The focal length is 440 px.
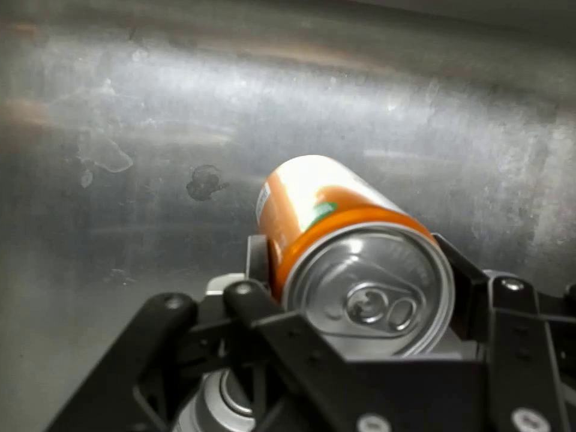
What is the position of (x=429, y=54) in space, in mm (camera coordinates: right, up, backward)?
(80, 92, -255)

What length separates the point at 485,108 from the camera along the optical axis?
26.6cm

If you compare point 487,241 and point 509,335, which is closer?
point 509,335

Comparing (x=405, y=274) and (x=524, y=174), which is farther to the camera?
(x=524, y=174)

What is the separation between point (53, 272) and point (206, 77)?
152 mm

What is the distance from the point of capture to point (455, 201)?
279mm

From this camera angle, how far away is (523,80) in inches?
10.23

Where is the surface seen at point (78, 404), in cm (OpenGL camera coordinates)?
(-4.0, -3.6, -8.1)

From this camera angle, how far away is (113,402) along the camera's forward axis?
8.2cm

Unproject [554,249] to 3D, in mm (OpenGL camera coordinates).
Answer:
(160, -20, -275)

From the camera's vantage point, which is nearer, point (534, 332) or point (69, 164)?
point (534, 332)

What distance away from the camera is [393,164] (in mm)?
271

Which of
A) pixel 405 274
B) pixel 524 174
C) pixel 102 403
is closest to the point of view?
pixel 102 403

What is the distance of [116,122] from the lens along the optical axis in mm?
249

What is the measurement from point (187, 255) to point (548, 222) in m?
0.221

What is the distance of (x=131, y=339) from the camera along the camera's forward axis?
10.0 centimetres

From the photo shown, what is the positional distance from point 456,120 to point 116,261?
22.4 centimetres

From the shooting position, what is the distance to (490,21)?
241 mm

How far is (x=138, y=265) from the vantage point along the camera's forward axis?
0.273 m

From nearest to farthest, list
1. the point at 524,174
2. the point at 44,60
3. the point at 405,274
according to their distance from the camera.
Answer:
the point at 405,274
the point at 44,60
the point at 524,174

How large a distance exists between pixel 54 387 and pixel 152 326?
23.5cm

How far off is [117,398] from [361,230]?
0.085 metres

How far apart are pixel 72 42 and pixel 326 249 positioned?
7.52 inches
